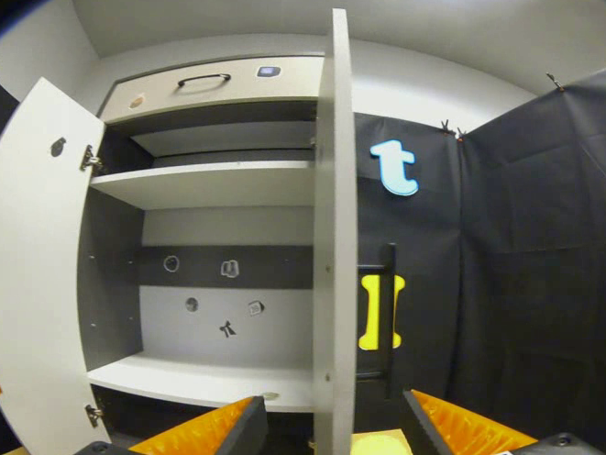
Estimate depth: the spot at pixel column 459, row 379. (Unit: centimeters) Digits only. 81.4
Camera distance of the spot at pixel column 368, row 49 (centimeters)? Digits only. 164.5
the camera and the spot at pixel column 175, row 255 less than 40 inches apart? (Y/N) Y
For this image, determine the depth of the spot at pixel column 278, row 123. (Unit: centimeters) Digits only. 61.7
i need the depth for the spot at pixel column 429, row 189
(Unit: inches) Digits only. 41.8
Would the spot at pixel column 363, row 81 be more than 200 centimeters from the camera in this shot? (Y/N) N
